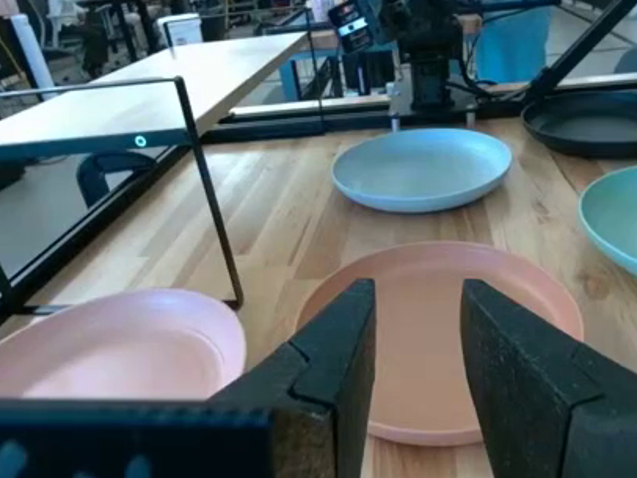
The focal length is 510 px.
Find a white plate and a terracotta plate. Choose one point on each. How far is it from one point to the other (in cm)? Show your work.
White plate: pixel (414, 171), depth ≈ 59.4 cm
Terracotta plate: pixel (422, 414), depth ≈ 29.4 cm
Difference in the image plane ≈ 16.7 cm
Depth difference = 59.4 - 29.4 = 30.0 cm
Distance = sqrt(difference in the image plane^2 + depth difference^2) = sqrt(16.7^2 + 30.0^2) = 34.3 cm
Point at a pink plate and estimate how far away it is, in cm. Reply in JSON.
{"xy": [143, 344], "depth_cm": 37.7}
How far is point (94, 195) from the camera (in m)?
0.651
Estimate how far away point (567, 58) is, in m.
0.698
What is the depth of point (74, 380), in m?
0.351
